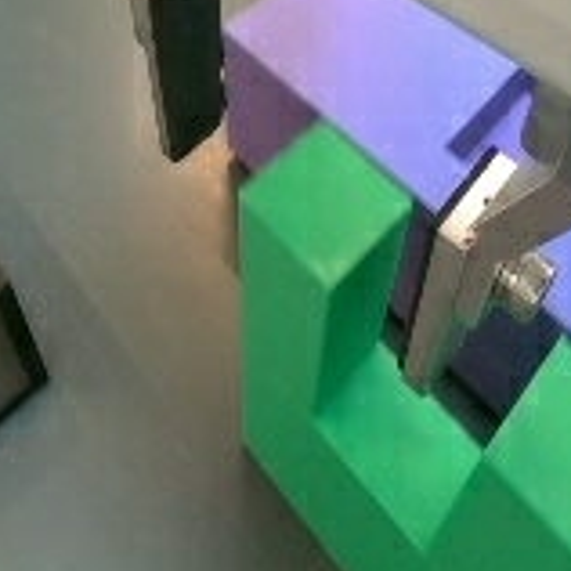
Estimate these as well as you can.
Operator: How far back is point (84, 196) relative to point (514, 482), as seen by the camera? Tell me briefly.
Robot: Along the optical axis, point (84, 196) is offset behind point (514, 482) by 16.4 centimeters.
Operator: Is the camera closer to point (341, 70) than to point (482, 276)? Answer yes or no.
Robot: No.
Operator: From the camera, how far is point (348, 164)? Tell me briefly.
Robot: The distance between the lens and point (348, 164) is 14.2 centimeters.
